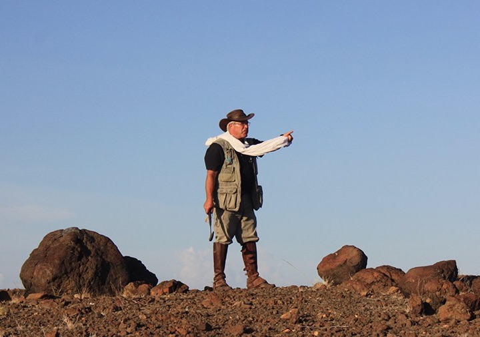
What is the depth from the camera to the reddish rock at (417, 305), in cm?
913.3
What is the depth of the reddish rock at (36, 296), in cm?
1146.1
